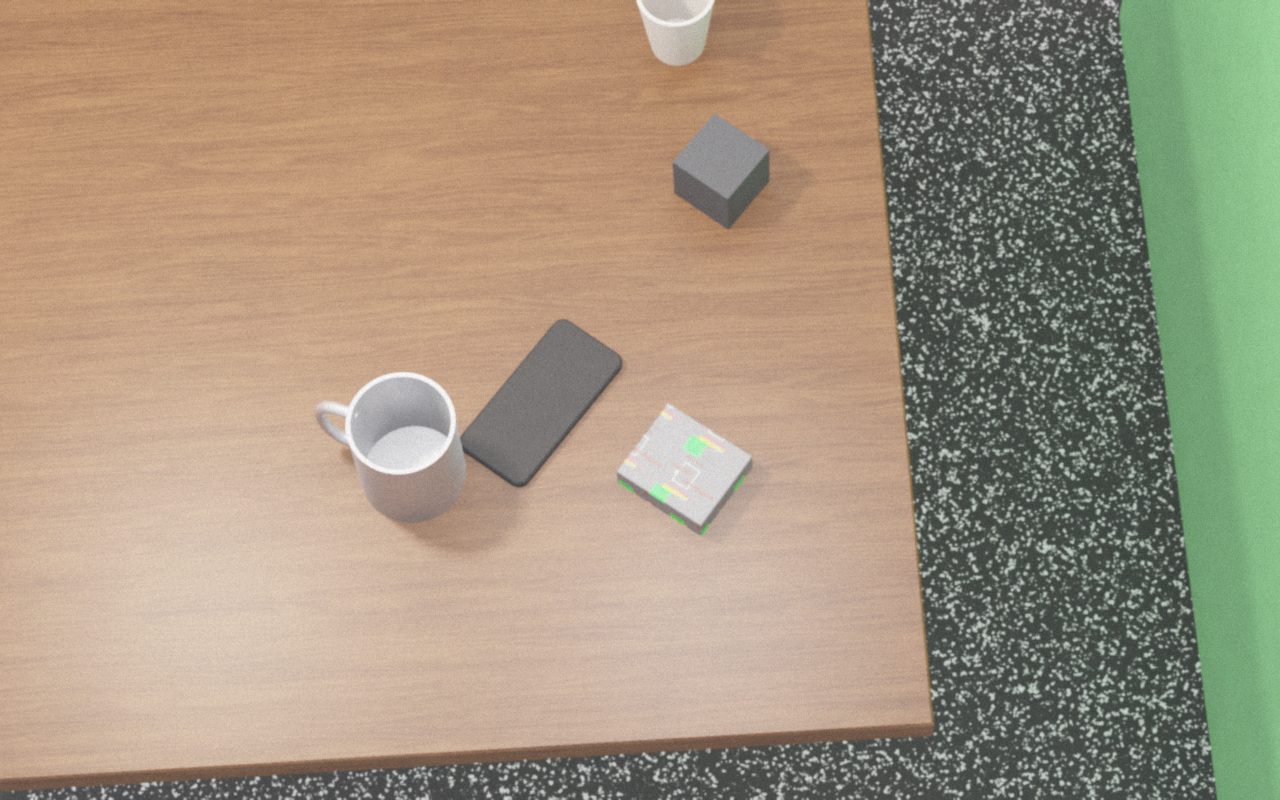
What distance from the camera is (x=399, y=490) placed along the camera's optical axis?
2.606 m

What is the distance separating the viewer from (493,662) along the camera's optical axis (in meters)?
2.621

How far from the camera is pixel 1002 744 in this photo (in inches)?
133.32

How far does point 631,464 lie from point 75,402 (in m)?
0.467

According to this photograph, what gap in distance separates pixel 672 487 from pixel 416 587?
221mm

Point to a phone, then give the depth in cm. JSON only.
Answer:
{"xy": [540, 403], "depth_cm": 269.9}

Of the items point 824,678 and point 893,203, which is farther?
point 893,203

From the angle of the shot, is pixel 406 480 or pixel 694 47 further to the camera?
pixel 694 47

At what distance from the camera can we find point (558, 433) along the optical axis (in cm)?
268.8

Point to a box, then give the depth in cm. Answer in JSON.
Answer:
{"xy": [684, 469], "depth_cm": 265.4}

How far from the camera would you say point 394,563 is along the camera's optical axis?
2657mm

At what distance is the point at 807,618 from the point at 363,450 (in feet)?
1.259

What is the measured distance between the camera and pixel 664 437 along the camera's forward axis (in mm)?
2665

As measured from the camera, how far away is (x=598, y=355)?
106.88 inches

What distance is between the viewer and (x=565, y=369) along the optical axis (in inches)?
106.72

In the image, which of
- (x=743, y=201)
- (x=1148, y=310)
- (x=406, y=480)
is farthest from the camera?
(x=1148, y=310)

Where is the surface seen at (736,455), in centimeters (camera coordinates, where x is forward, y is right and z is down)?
(265.7, 7.8, 4.5)

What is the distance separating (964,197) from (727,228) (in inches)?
36.27

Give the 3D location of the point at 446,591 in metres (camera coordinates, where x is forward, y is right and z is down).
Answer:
(2.646, -0.155, 0.154)
